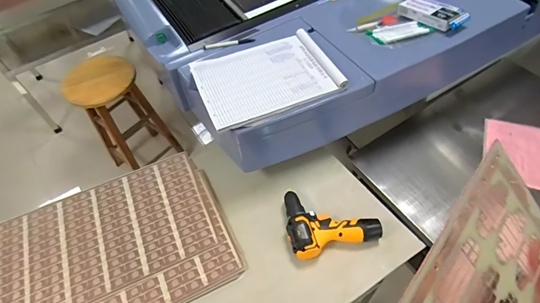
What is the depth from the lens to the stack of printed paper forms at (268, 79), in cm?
79.4
